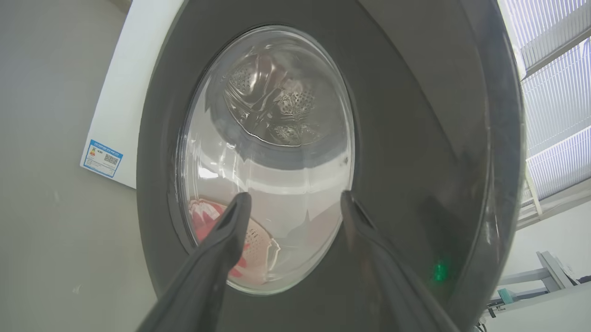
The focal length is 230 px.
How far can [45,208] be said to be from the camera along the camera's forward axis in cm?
49.2

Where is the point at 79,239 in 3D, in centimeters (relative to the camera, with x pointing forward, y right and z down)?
(50.7, -50.4, 18.5)

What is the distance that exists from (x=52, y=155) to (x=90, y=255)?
0.29m

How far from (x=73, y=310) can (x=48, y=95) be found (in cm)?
59.0

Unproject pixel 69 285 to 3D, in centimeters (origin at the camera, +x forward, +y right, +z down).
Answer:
(44.8, -47.4, 26.5)

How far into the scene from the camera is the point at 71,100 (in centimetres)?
65.4

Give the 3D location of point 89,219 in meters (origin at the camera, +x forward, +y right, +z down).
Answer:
(0.543, -0.511, 0.148)

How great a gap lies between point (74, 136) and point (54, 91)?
16.5cm

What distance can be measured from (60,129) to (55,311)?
0.47 metres

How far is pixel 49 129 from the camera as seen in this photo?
583 millimetres

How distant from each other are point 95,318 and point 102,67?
2.618ft

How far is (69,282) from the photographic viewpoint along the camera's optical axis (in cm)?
45.0

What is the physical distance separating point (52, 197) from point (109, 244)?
174 millimetres

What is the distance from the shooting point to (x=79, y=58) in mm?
738

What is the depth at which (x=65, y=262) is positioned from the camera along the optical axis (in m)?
0.47

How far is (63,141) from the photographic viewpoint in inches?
23.27

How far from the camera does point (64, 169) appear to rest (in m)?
0.56

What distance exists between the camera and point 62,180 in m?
0.55
